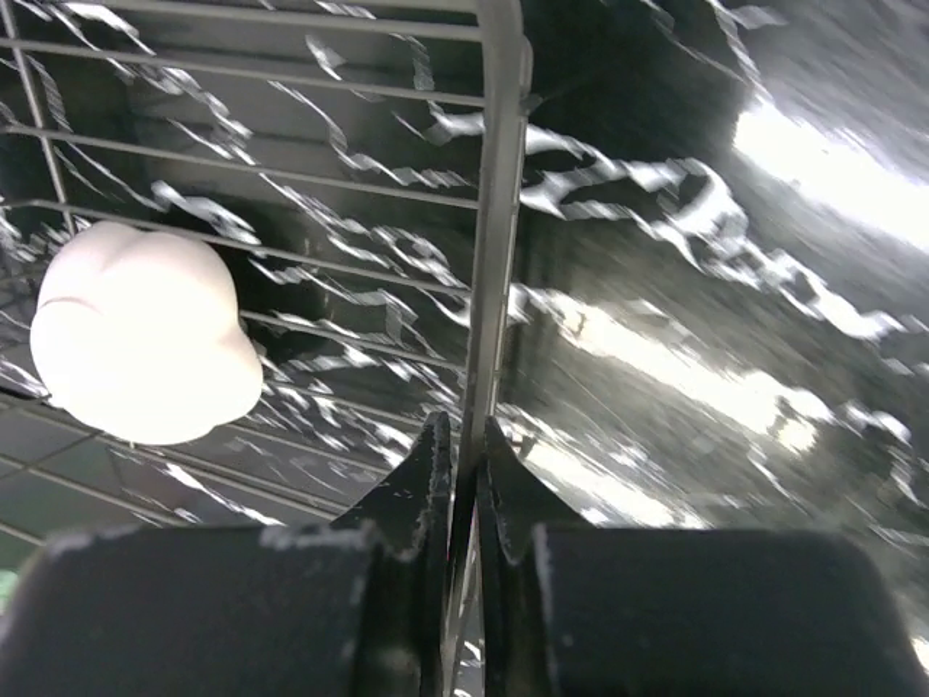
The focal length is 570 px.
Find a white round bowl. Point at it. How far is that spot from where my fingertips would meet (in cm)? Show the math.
Where the fingertips would meet: at (463, 429), depth ≈ 14.9 cm
White round bowl: at (138, 349), depth ≈ 21.4 cm
Ahead = object depth - fingertip depth = 21.4 - 14.9 = 6.5 cm
Right of the fingertips ≈ -12.4 cm
Down from the fingertips ≈ -2.1 cm
Straight-line distance = √(ahead² + right² + down²) = √(6.5² + (-12.4)² + (-2.1)²) = 14.2 cm
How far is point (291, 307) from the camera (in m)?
0.248
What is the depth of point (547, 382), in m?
0.224
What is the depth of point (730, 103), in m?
0.160
